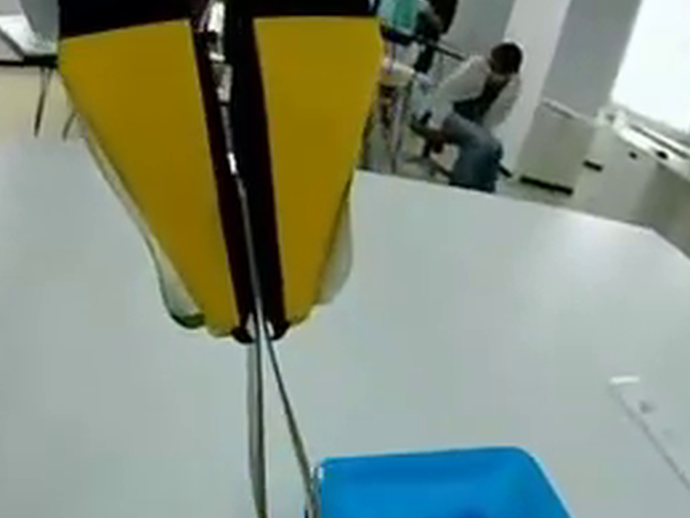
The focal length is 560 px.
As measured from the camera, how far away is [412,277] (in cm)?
53.7

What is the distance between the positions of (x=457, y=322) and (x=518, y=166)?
3886 millimetres

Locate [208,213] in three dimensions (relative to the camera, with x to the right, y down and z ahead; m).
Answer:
(-0.018, -0.006, 0.073)

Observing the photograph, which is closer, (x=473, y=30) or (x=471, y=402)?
(x=471, y=402)

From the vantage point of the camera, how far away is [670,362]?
1.761 ft

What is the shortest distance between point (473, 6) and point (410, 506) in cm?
476.8

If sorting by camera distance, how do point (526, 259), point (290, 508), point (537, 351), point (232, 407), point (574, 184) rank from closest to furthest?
point (290, 508)
point (232, 407)
point (537, 351)
point (526, 259)
point (574, 184)

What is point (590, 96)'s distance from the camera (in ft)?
13.418

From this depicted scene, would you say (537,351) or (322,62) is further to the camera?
(537,351)

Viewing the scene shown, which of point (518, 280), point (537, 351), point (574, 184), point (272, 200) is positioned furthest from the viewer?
point (574, 184)

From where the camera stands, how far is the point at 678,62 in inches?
181.65

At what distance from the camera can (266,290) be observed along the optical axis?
0.079 m

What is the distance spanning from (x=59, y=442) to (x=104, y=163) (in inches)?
9.46

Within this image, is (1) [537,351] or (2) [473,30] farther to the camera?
(2) [473,30]

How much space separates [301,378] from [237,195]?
11.58 inches

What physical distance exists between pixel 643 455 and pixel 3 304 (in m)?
0.489

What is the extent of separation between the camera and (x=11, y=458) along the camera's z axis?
0.233 metres

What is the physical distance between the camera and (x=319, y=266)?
0.077 m

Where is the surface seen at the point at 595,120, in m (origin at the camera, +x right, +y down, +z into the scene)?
(1.693, -0.945, 3.453)

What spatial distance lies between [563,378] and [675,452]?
121 millimetres

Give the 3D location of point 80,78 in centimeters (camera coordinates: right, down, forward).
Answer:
(-3.7, -2.6, 7.1)

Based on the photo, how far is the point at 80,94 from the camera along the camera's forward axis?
71 mm

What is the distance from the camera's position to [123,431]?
0.903 ft
